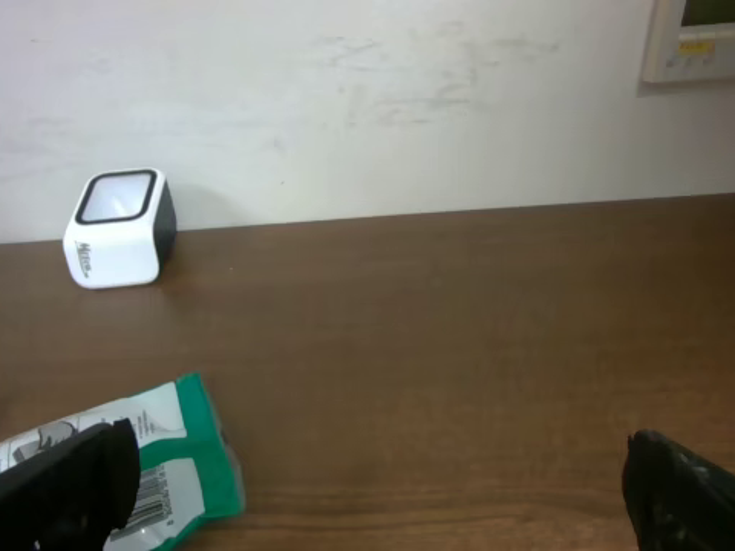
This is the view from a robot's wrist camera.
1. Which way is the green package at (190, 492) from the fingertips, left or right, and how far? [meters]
left by 0.098 meters
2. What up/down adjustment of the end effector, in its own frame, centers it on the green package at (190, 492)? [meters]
down by 0.151 meters
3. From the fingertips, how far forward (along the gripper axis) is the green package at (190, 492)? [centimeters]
12.5 centimeters
